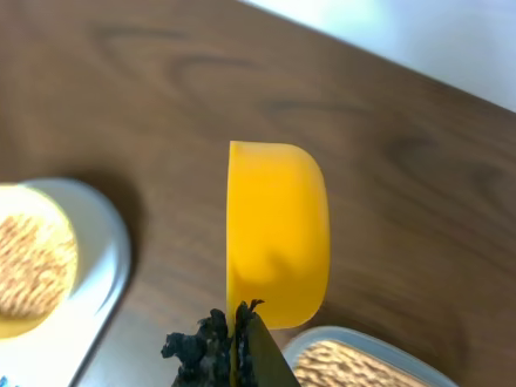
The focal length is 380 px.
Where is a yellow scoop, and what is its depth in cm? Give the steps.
Position in the image: (277, 203)
Edge pixels: (278, 144), (278, 327)
Size in the image = 327 - 144 = 183 px
Real size ≈ 6.0 cm
Distance from the camera = focal length · real size / size in the image = 380 · 6.0 / 183 = 12.5 cm
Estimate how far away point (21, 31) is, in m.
0.410
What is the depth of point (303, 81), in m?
0.400
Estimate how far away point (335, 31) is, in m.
0.398
